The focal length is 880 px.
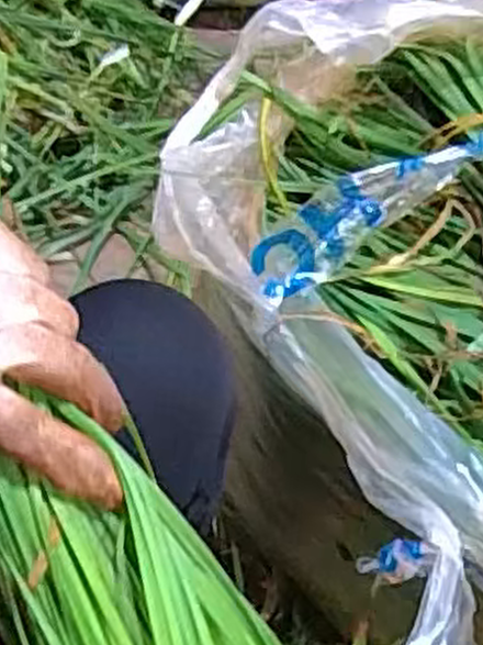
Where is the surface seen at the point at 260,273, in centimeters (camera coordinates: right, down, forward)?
(1.2, -2.9, 56.0)

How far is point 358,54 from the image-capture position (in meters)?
0.649

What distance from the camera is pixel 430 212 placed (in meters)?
0.608

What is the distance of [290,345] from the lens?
21.58 inches

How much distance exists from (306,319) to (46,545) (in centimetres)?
25.5

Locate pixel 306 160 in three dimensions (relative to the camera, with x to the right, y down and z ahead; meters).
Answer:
(0.048, -0.116, 0.681)

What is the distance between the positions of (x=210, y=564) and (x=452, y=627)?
16.3 centimetres

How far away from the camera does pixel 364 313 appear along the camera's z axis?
1.896ft

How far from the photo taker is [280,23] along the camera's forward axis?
2.116 ft

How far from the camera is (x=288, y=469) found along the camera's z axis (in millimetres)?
630

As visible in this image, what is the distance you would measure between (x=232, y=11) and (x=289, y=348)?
913 mm

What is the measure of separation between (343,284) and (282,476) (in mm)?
151

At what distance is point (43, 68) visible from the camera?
1145 mm

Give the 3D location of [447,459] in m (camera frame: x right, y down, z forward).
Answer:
(0.111, 0.074, 0.471)

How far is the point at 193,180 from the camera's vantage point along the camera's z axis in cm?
62.9

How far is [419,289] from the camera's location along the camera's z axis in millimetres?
577

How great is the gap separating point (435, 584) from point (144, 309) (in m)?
0.224

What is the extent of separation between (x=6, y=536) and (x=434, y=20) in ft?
1.540
